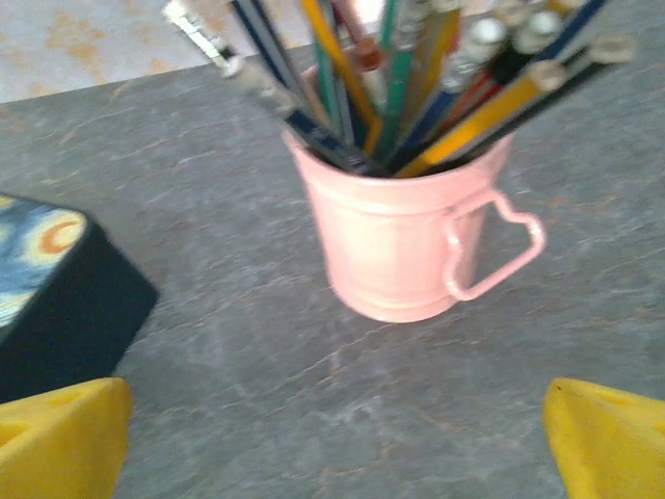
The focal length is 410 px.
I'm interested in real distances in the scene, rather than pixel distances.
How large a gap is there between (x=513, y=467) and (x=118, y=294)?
0.723 feet

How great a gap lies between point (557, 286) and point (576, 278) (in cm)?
1.3

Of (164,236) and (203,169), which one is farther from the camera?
(203,169)

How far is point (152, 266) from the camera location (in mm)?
277

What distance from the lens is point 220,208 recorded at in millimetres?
302

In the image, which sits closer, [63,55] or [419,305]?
[419,305]

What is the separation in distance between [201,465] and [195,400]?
0.107ft

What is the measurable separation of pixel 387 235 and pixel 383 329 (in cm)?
8.2

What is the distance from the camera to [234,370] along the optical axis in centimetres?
22.6

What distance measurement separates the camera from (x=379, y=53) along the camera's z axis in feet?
0.485

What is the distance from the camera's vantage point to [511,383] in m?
0.203

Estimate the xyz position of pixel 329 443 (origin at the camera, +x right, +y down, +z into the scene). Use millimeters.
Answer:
(-3, 97, 198)

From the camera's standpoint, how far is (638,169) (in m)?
0.272

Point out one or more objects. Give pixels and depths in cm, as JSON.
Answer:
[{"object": "pink cup", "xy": [400, 250], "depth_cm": 17.3}]

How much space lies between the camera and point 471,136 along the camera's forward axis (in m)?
0.117

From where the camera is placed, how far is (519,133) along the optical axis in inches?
12.10

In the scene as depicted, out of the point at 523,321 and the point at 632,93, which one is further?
the point at 632,93

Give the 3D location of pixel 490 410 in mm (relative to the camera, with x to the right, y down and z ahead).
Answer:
(75, 80, 197)
